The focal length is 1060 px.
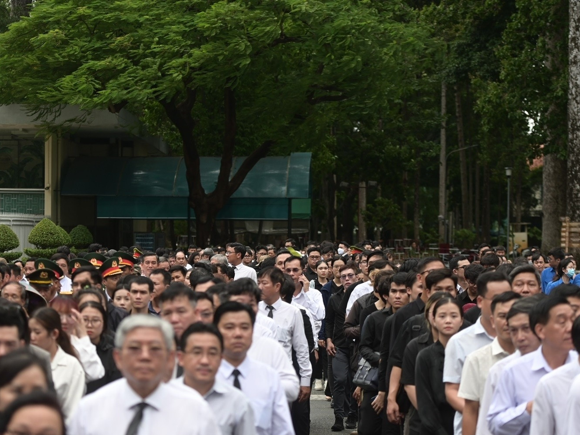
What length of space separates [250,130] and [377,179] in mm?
9437

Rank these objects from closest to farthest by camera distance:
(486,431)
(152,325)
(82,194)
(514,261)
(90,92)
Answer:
(152,325)
(486,431)
(514,261)
(90,92)
(82,194)

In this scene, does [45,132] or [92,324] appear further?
[45,132]

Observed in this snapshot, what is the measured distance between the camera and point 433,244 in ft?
174

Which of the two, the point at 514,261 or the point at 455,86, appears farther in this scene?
the point at 455,86

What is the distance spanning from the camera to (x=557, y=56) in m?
33.6

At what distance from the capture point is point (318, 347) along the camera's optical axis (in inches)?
524

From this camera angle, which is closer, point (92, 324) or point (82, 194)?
point (92, 324)

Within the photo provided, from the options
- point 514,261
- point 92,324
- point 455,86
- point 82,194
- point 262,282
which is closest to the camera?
point 92,324

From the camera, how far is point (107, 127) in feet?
123

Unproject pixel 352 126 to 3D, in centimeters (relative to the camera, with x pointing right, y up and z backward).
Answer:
(245, 356, -4155)

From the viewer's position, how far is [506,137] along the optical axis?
55180 millimetres

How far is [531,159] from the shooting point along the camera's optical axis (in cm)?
3577

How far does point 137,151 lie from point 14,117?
34.0 feet

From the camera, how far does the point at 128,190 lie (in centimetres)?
3770

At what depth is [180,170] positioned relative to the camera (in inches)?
1487

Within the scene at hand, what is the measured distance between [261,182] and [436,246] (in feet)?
53.6

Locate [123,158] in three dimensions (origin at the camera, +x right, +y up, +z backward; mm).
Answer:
(-6099, 2170, -38594)

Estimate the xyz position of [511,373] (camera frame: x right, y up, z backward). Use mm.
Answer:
(1231, -864, -5916)

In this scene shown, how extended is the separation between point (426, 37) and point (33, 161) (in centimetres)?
1427

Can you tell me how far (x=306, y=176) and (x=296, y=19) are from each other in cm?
780

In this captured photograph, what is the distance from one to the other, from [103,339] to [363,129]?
41184 mm

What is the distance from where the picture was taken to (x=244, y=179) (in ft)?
116
